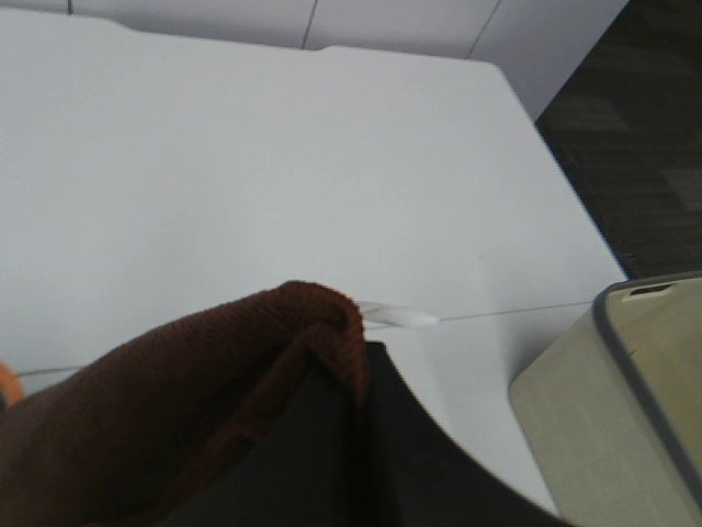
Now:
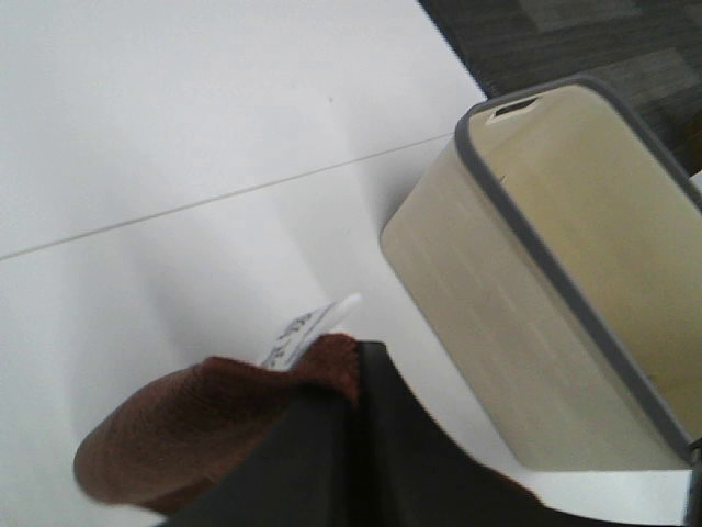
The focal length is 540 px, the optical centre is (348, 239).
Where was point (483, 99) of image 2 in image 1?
[621, 276]
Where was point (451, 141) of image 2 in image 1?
[588, 311]
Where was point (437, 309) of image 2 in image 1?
[559, 465]
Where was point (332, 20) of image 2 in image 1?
[487, 193]
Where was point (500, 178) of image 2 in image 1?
[631, 351]
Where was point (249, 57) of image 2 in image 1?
[415, 217]
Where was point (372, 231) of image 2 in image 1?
[503, 379]
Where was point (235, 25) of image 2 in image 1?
[407, 191]
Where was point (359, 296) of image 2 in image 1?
[485, 437]
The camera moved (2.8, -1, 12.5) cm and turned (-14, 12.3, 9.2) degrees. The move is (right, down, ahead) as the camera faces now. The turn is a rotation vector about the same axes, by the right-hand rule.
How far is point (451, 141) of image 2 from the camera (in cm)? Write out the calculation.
Same point in image 1: (588, 311)
Lens distortion: small
Corrected for the turn = (588, 311) rotated by (14, -12.3, -9.2) degrees = (458, 150)
Parallax in y = 150 - 141 = 9 px, too small to triangulate
Estimated depth ~ 48.8 cm
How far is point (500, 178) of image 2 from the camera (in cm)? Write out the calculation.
Same point in image 1: (631, 351)
Lens distortion: small
Corrected for the turn = (631, 351) rotated by (14, -12.3, -9.2) degrees = (497, 180)
Parallax in x = 497 - 500 = -3 px, too small to triangulate
Estimated depth ~ 71.6 cm
